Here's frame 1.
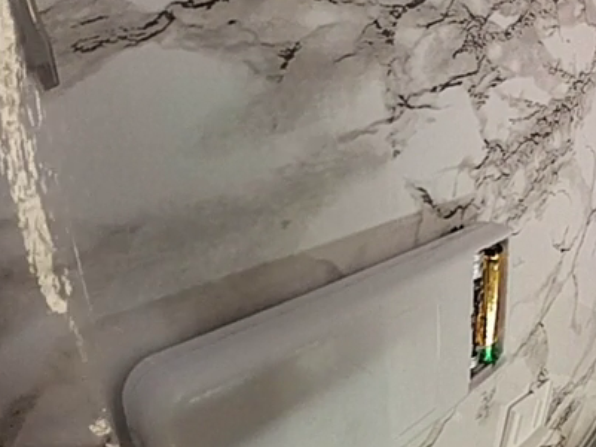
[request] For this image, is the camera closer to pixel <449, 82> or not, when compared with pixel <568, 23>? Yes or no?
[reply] yes
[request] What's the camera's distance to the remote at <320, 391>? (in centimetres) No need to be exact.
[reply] about 11 centimeters
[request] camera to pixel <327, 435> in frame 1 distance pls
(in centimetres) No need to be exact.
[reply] about 11 centimeters
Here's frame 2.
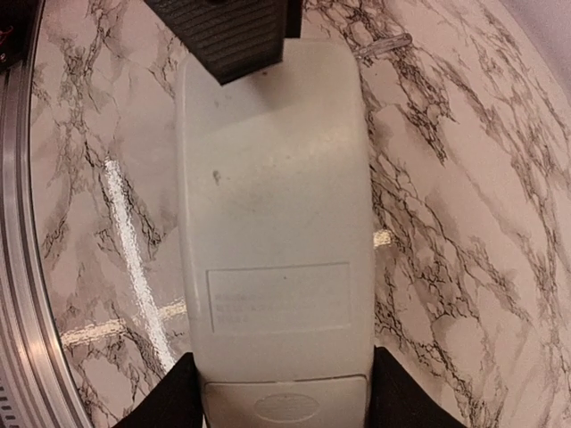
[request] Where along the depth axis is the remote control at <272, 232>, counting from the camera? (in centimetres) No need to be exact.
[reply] about 8 centimeters
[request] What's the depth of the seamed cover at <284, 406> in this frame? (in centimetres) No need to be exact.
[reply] about 8 centimeters
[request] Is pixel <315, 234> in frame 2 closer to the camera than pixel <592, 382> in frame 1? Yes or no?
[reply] yes
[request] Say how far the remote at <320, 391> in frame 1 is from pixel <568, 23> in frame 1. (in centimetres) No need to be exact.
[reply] about 20 centimeters
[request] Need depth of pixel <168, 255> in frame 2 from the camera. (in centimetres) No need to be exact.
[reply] about 23 centimeters
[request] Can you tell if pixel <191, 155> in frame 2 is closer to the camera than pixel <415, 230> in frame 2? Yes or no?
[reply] yes
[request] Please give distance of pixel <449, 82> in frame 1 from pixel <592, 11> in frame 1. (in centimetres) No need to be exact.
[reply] about 15 centimeters
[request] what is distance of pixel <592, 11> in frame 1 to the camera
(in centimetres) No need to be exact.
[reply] about 22 centimeters
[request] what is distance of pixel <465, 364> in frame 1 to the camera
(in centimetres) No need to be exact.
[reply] about 15 centimeters
